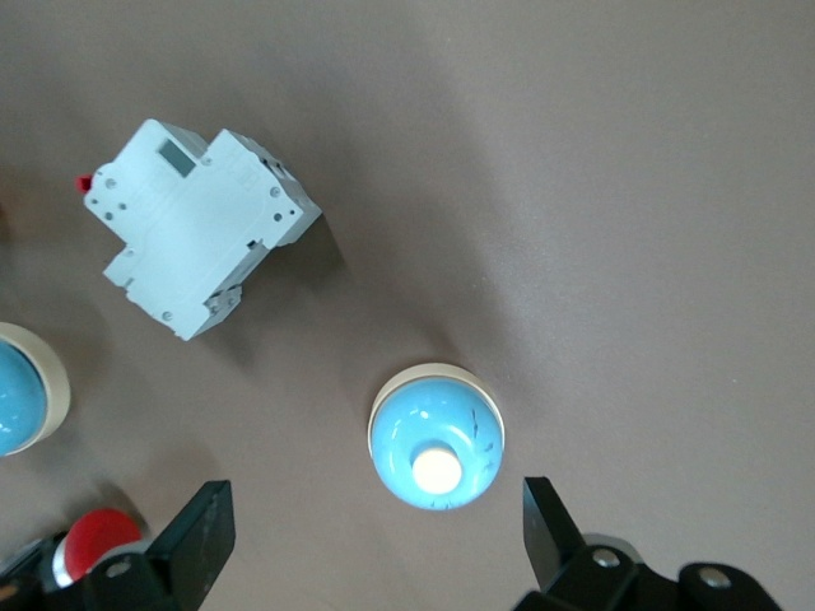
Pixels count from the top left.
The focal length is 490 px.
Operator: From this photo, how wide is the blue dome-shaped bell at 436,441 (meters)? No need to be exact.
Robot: 0.06 meters
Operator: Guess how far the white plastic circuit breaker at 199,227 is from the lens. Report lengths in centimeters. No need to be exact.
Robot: 19 centimeters
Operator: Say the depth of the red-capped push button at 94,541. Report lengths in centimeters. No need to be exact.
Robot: 23 centimeters
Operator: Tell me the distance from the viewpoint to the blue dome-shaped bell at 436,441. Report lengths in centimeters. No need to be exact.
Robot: 20 centimeters
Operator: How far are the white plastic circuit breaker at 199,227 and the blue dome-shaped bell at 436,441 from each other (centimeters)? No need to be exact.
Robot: 13 centimeters
